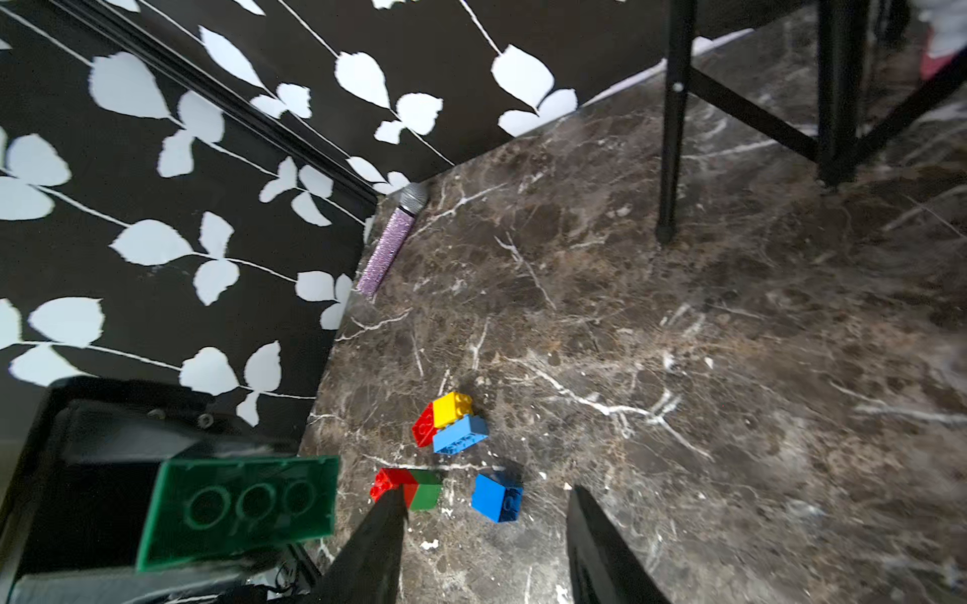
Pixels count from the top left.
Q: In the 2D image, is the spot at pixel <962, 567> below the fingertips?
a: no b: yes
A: b
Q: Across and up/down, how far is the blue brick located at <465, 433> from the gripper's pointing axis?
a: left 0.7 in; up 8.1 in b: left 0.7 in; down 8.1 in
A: b
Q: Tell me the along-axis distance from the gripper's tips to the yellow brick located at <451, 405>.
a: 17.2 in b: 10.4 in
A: b
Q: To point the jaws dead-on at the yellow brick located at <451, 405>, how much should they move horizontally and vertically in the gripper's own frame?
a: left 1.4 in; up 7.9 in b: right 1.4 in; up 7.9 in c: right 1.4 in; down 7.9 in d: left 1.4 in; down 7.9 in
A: d
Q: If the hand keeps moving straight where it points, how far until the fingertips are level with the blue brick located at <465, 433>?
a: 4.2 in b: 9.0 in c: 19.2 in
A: b
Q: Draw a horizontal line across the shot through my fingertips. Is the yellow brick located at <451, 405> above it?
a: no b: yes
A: b
